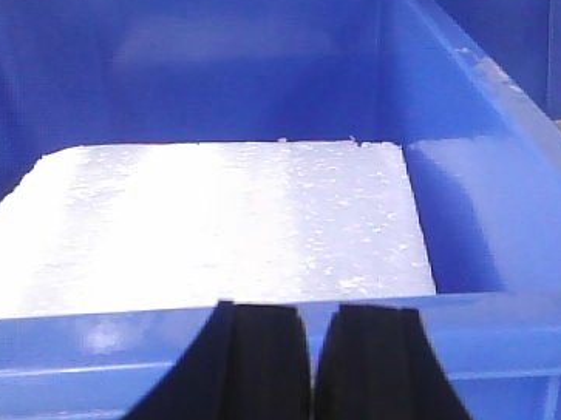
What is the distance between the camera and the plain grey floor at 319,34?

This image doesn't seem to have a plain grey floor in it.

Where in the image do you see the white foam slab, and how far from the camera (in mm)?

204,232, 418 millimeters

